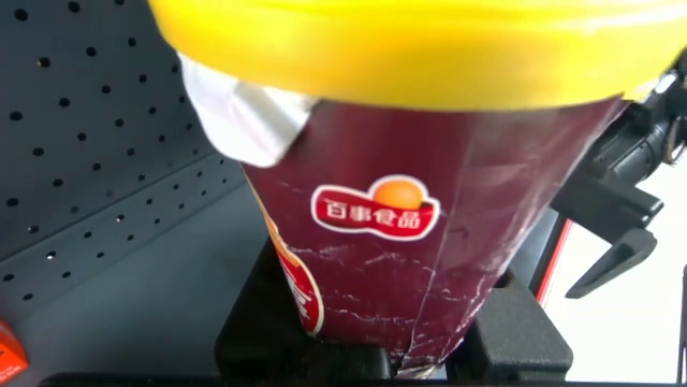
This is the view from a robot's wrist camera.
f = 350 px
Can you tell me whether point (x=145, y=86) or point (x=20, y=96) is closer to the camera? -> point (x=20, y=96)
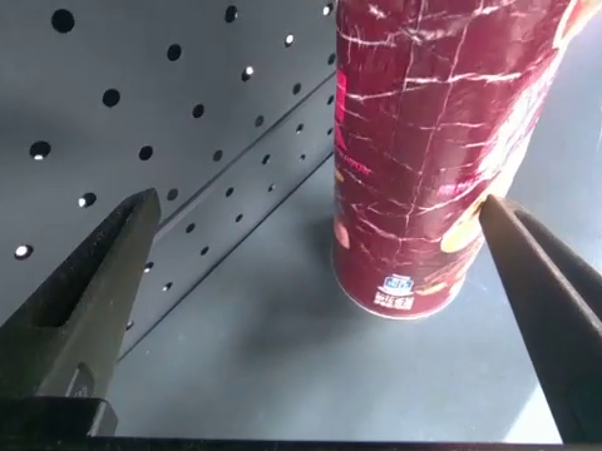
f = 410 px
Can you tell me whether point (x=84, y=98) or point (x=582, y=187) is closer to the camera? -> point (x=84, y=98)
